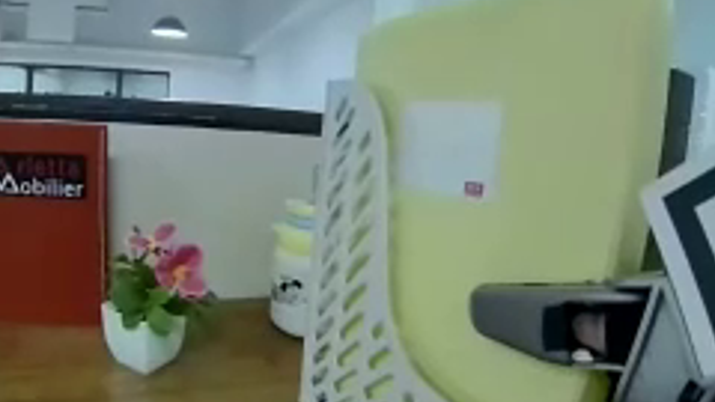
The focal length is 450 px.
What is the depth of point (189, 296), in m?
0.417
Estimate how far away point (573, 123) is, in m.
0.200
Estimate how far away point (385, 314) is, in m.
0.290
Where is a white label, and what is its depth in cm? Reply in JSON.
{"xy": [451, 153], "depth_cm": 26.3}
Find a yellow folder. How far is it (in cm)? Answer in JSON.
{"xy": [543, 221], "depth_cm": 20.9}
